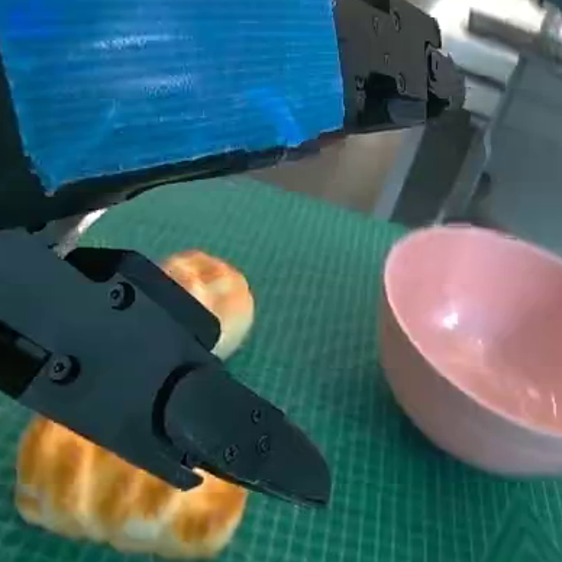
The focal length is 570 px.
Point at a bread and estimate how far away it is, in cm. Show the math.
Pixel: (80, 491)
Edge pixels: (17, 465), (230, 536)
Span in the image = √((230 - 17)² + (536 - 465)²) = 225 px
True span ≈ 10.1 cm
Distance from the camera = focal length · true span / span in the image = 570 · 10.1 / 225 = 25.6 cm
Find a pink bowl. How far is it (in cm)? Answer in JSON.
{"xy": [523, 371], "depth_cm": 44.5}
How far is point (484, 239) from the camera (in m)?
0.447
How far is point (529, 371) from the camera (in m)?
0.443
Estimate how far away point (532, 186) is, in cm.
116.8
